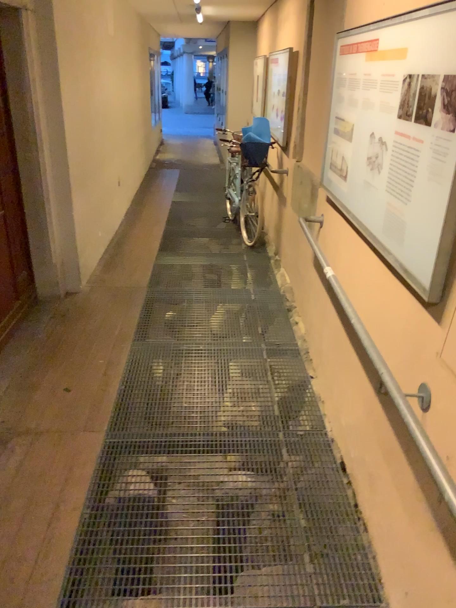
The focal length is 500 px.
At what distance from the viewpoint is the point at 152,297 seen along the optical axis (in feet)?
14.1

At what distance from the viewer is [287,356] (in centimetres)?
351

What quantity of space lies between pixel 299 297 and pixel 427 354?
236cm

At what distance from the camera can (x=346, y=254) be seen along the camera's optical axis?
8.90 ft

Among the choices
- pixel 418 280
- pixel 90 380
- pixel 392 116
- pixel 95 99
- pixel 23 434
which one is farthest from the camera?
pixel 95 99

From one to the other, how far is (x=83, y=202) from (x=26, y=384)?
1897mm

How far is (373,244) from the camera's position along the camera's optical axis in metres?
2.22

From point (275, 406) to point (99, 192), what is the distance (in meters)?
2.99

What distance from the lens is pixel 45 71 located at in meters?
3.57

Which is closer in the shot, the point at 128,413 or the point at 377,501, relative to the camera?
the point at 377,501

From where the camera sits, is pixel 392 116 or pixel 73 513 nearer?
pixel 392 116

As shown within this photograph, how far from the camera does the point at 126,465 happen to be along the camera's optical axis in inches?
97.4

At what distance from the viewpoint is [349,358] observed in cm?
248

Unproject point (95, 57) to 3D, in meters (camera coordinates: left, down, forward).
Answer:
(1.19, -2.16, 4.52)

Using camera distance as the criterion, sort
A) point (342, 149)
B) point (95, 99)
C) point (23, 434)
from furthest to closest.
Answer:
point (95, 99), point (342, 149), point (23, 434)

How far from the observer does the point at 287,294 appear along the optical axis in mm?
4457

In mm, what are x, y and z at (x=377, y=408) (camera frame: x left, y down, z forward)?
(-619, 457, 2066)

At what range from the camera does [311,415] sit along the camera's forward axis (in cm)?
290

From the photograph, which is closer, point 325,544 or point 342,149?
point 325,544

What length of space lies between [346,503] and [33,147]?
10.3 ft

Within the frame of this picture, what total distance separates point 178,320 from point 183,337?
27 cm

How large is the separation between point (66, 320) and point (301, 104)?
2.83m

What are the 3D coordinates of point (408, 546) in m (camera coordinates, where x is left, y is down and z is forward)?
(-0.62, 0.85, 1.71)
